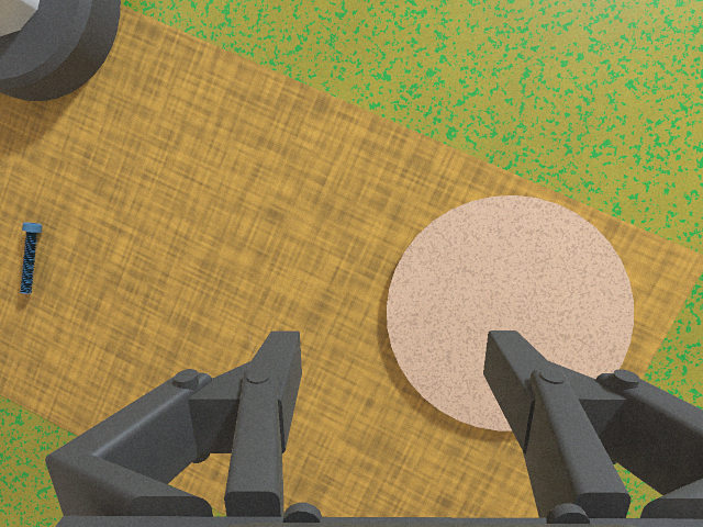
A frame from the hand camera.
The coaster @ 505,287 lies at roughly 17.6 cm from the camera.
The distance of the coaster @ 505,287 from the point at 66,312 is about 21.5 cm.
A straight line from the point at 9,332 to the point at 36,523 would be 10.4 cm long.
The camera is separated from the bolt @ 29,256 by 20.0 cm.
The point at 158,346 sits 20.1 cm from the camera.
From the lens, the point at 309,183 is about 18.7 cm away.
